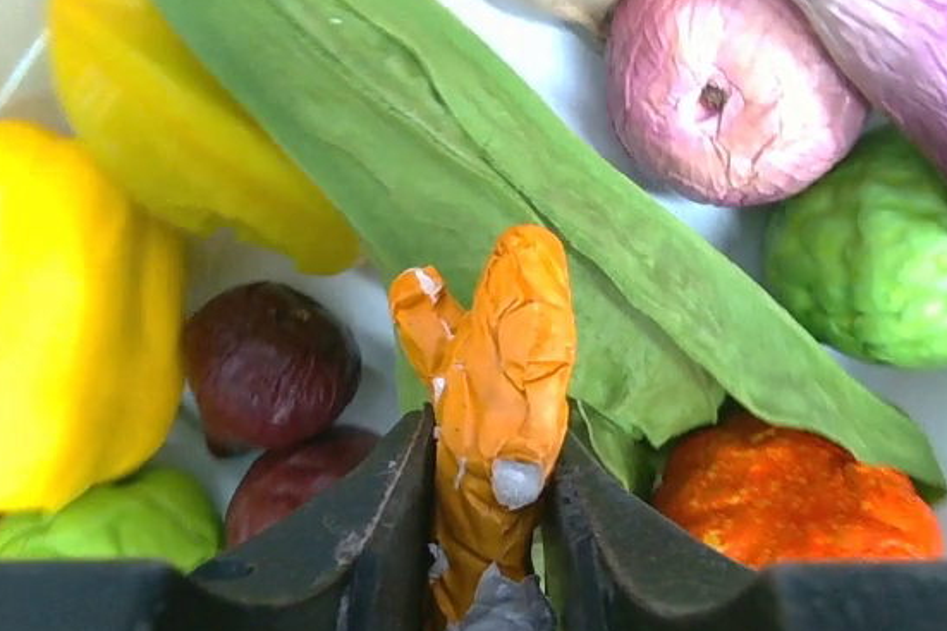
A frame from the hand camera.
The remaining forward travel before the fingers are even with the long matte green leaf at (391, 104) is 0.050 m.
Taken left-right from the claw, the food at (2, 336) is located 0.111 m to the left.
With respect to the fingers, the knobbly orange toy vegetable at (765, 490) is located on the right.
